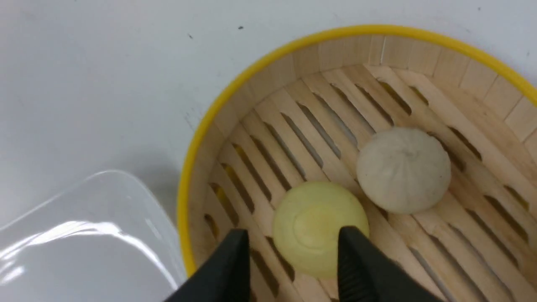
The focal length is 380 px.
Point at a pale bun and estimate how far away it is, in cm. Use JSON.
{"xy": [402, 167], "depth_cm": 20.9}
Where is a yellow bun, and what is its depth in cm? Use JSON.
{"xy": [314, 222], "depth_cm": 20.6}
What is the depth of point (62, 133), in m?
0.301
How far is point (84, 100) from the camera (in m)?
0.309
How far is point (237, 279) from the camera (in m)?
0.084
